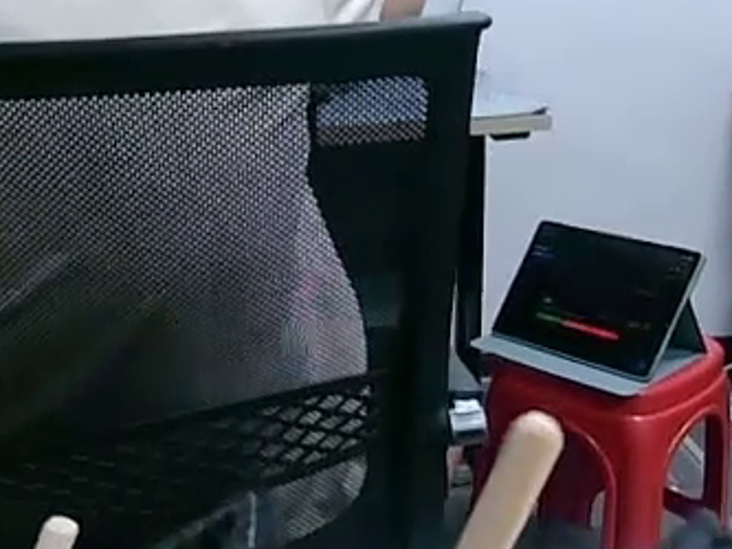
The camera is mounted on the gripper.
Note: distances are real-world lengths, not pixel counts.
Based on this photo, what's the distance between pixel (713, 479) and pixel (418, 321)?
79.4 centimeters
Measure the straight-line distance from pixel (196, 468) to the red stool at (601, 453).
64.6 centimeters
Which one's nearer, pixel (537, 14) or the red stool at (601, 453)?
the red stool at (601, 453)
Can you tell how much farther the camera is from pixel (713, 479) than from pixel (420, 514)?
57.7 centimeters
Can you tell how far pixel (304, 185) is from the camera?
68.4 centimeters
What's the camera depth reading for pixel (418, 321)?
68.9 centimeters
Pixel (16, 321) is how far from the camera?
67.9 centimeters
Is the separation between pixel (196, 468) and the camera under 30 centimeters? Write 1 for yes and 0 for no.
0
